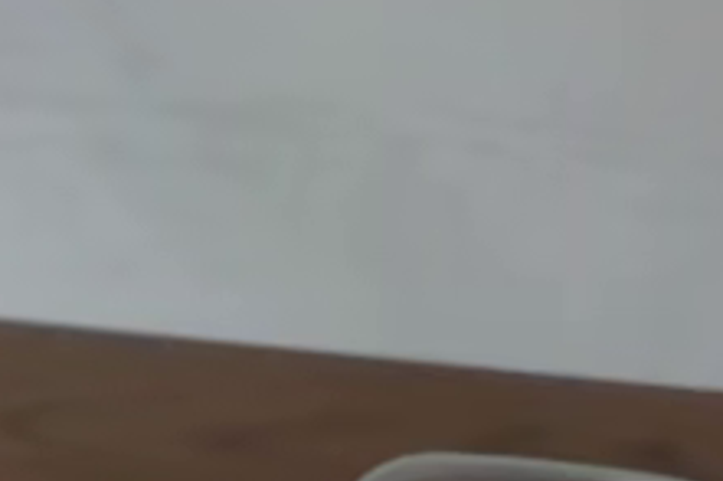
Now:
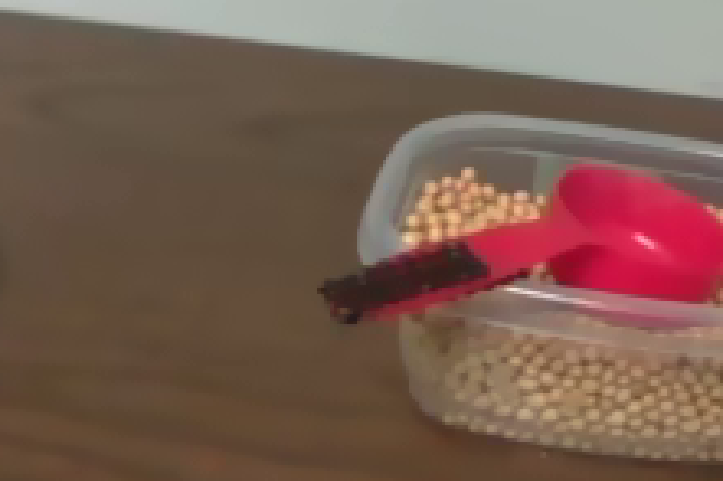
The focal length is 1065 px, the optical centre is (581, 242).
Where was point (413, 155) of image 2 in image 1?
out of view
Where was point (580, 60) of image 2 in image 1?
[530, 353]
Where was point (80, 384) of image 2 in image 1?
out of view
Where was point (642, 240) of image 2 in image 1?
out of view
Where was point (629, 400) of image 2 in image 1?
out of view
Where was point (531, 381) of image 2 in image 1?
out of view
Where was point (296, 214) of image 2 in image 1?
out of view
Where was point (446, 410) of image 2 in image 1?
out of view
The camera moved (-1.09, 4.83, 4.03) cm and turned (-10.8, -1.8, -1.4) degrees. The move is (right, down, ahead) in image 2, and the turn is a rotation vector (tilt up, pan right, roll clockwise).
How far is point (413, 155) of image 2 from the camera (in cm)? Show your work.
In image 1: out of view, so can't triangulate
Estimated depth ≈ 35.7 cm
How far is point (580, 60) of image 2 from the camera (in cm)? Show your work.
In image 1: (530, 353)
Lens distortion: small
Without the rotation = (530, 353) rotated by (10.8, 1.8, 1.4) degrees = (563, 151)
Shift in y = 151 - 60 = 91 px
Pixels from centre = 151 - 242 = -91 px
Depth = (focal length · move down - pixels from centre · move ahead) / shift = (1065 · 4.83 - (-91) · 4.03) / 91 = (5143.95 - (-366.73)) / 91 = 5510.68 / 91 = 60.6 cm
